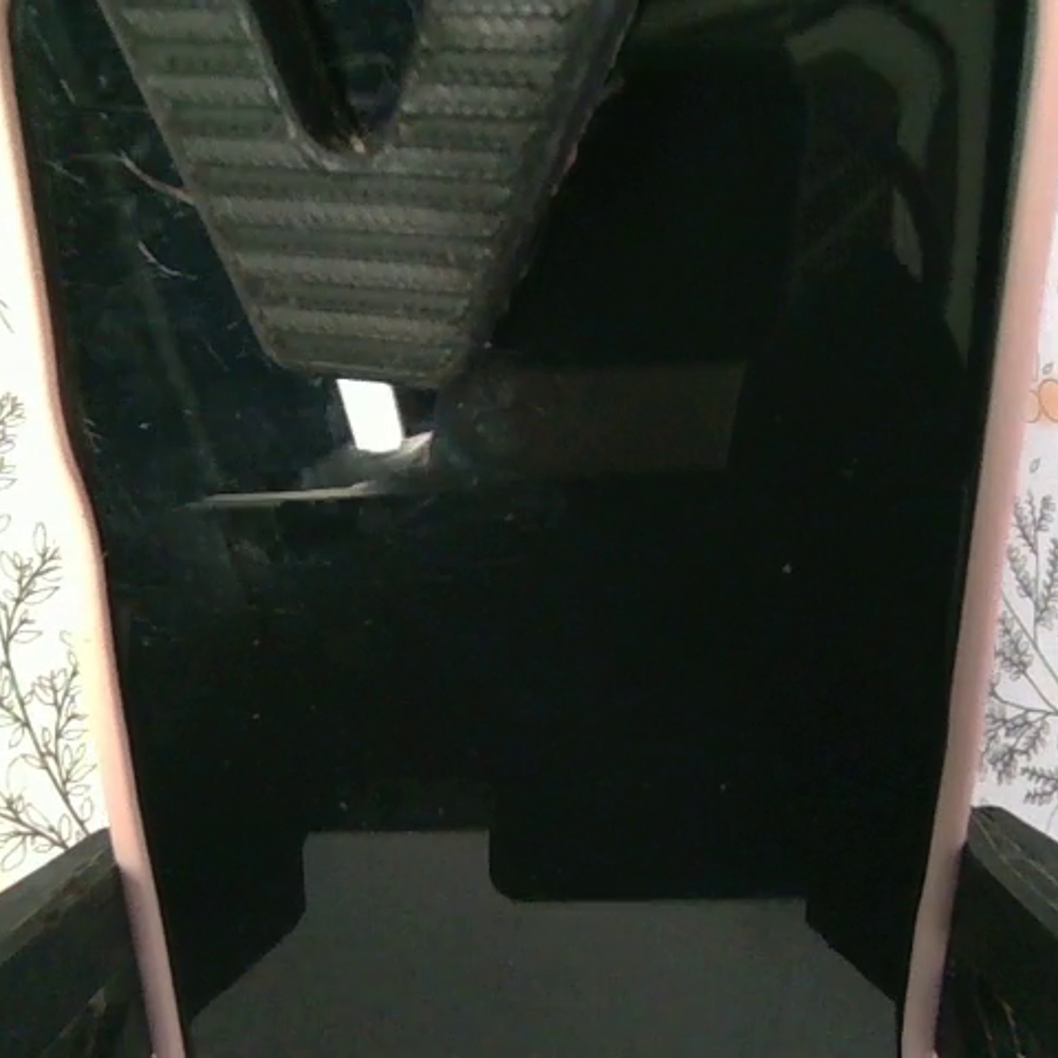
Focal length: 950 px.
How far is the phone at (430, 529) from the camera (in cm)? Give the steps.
Physical size ≈ 7.2 cm
Edges: (98, 529), (1003, 529)
Size in the image = 1003 - 98 = 905 px
Distance = focal length · physical size / size in the image = 950 · 7.2 / 905 = 7.6 cm
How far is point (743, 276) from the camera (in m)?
0.071
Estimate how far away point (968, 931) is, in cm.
7.3
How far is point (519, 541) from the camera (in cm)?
7.5
